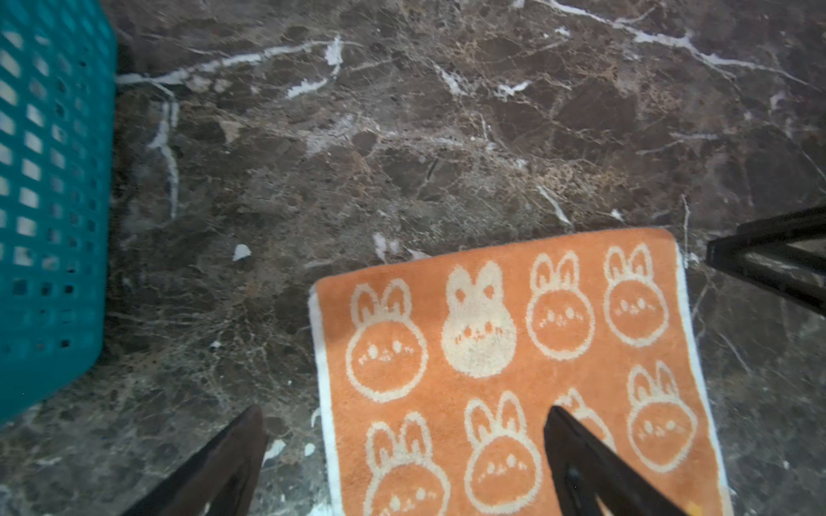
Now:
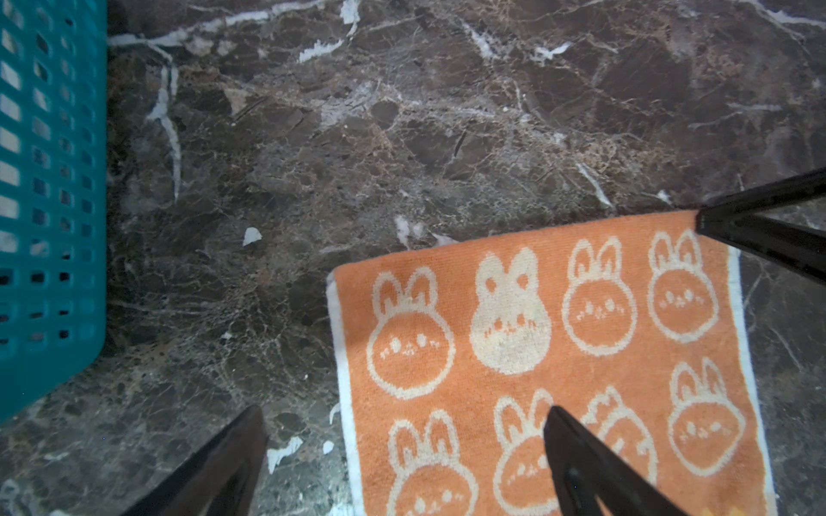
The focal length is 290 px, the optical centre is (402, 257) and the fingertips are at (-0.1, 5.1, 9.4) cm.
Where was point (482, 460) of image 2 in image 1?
[453, 459]
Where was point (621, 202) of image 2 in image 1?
[578, 220]
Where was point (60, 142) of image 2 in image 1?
[72, 169]
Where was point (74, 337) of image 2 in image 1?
[75, 345]
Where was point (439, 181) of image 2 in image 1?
[413, 202]
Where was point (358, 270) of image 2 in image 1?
[337, 282]
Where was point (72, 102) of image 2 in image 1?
[84, 134]
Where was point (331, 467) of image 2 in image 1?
[312, 468]
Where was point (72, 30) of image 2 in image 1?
[86, 72]
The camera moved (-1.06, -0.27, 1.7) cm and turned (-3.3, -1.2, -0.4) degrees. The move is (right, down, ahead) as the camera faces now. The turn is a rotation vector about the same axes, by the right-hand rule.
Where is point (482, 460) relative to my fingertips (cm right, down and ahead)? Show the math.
Match in image 1: (453, 459)
Lens distortion: small
With the camera's turn undone = (453, 459) rotated by (3.3, 1.2, 0.4) degrees = (456, 436)
Shift in x = 456 - 482 = -26 px
Pixels from centre = 456 - 402 = 54 px
Depth = (focal length · move right - pixels from centre · move ahead) / shift = (290 · (-1.06) - 54 · 1.7) / (-26) = (-307.4 - 91.8) / (-26) = -399.2 / (-26) = 15.4 cm
Right of the camera ≈ 4.2 cm
Down from the camera ≈ 10.1 cm
Offset = (right, down, depth) - fingertips = (4.2, 10.1, 15.4) - (-0.1, 5.1, 9.4) = (4.3, 5.0, 6.0) cm
Between the fingers? no
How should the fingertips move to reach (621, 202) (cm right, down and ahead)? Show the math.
Match in image 1: (578, 220)
Lens distortion: small
With the camera's turn undone = (578, 220) rotated by (3.3, 1.2, 0.4) degrees = (588, 204)
Shift in x = 588 - 621 = -33 px
Pixels from centre = 588 - 402 = 186 px
Depth = (focal length · move right - pixels from centre · move ahead) / shift = (290 · (-1.06) - 186 · 1.7) / (-33) = (-307.4 - 316.2) / (-33) = -623.6 / (-33) = 18.9 cm
Right of the camera ≈ 14.3 cm
Down from the camera ≈ -3.4 cm
Offset = (right, down, depth) - fingertips = (14.3, -3.4, 18.9) - (-0.1, 5.1, 9.4) = (14.4, -8.5, 9.5) cm
Between the fingers? no
